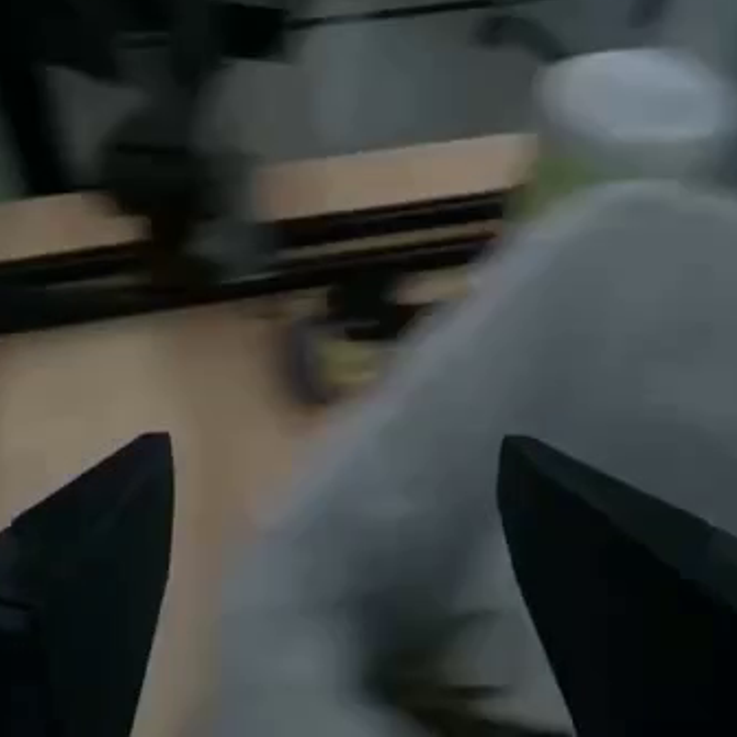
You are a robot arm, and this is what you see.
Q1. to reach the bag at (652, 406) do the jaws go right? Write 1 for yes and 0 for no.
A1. 1

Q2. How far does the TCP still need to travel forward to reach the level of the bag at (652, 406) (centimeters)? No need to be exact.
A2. 13

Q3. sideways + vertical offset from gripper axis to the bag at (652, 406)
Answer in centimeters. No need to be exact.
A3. 13 right and 5 down

